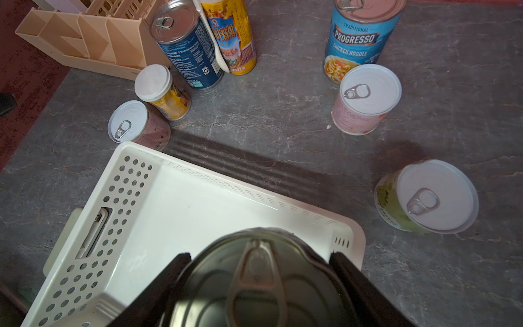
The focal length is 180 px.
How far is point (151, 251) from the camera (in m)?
0.297
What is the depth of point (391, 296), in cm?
22.9
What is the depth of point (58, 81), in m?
0.509
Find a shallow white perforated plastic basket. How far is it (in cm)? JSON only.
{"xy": [175, 205], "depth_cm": 31.3}
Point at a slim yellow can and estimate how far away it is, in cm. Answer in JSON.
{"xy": [226, 12], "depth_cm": 26.7}
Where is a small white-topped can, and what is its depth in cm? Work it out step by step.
Pixel: (369, 94)
Edges: (342, 79), (384, 116)
Size in pixels = sqrt((384 - 342)^2 + (116 - 79)^2) = 56 px
Physical size ≈ 7.3 cm
Depth = focal length * physical size / size in pixels = 180 * 7.3 / 56 = 23.5 cm
